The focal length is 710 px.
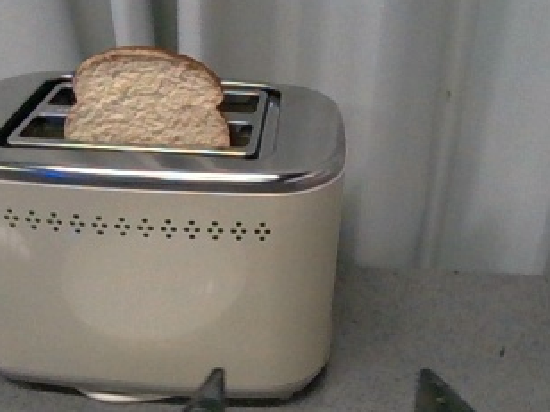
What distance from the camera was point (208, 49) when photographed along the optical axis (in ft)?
1.90

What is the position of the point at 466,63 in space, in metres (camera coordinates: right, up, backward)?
(0.159, 0.119, -0.602)

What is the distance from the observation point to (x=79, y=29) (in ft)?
1.92

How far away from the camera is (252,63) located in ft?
2.00

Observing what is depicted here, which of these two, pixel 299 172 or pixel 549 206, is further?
pixel 549 206

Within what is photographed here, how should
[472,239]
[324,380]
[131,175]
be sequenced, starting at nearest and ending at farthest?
[131,175] → [324,380] → [472,239]

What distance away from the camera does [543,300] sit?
1.981ft

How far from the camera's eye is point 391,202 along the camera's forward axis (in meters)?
0.64

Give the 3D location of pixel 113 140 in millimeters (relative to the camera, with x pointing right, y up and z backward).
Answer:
(-97, 40, -425)

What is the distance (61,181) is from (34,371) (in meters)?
0.15

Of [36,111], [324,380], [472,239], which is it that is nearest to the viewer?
[36,111]

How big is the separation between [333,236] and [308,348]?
0.267ft

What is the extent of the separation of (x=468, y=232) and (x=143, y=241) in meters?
0.37

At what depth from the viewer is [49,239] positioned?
0.41 m

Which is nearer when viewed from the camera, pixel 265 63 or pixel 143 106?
pixel 143 106

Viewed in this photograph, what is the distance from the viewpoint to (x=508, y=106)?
0.60 meters

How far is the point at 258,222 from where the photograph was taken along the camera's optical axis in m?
0.40

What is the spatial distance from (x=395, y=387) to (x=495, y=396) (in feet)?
0.23

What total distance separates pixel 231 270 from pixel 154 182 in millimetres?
70

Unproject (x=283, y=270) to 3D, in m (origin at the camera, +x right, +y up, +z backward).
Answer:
(0.004, -0.038, -0.420)

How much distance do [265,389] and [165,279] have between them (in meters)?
0.11

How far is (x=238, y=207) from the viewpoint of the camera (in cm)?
39.7

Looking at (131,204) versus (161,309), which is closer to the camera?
(131,204)
